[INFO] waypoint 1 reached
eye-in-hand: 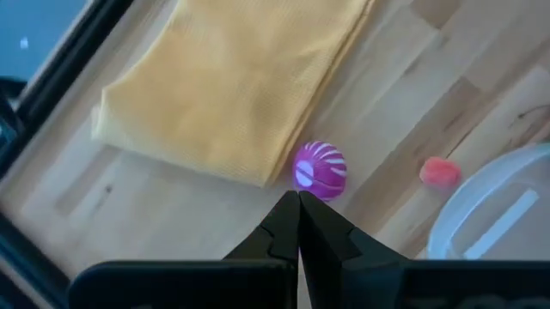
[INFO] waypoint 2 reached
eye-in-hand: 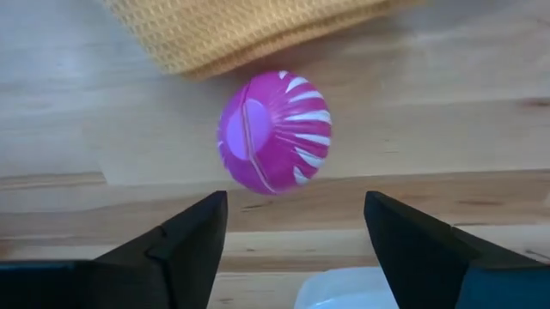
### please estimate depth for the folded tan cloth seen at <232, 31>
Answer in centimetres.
Approx. 11.8 centimetres.

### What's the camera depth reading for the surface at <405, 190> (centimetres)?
Approx. 17.4 centimetres.

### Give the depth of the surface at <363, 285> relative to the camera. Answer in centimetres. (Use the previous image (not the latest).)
Approx. 4.9 centimetres.

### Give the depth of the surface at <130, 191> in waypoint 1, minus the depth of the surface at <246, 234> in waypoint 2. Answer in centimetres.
8.7 centimetres.

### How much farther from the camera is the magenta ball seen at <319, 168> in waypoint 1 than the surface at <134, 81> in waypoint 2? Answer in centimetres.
9.4 centimetres.

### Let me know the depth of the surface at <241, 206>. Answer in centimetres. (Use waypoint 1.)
Approx. 27.6 centimetres.

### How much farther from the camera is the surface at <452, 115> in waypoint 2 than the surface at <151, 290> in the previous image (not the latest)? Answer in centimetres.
11.4 centimetres.

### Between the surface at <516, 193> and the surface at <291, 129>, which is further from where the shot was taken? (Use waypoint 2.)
The surface at <516, 193>.

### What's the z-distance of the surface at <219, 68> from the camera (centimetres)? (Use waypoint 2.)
Approx. 12.6 centimetres.

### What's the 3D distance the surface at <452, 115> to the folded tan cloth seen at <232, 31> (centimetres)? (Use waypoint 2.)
Approx. 12.2 centimetres.

